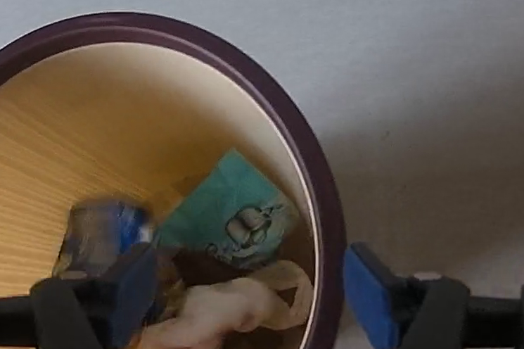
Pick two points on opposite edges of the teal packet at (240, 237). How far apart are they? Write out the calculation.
Real size ≈ 7.8 cm
Opposite edges: (191, 192), (268, 262)
Apparent size = √((268 − 191)² + (262 − 192)²) = 104 px
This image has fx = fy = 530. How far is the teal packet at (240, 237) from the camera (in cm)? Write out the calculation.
Depth = focal length × real size / apparent size = 530 × 7.8 / 104 = 39.8 cm
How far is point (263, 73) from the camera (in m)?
0.23
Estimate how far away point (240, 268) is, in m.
0.39
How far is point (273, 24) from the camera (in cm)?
53.4
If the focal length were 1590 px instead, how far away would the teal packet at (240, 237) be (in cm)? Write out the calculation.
Depth = focal length × real size / apparent size = 1590 × 7.8 / 104 = 119.2 cm
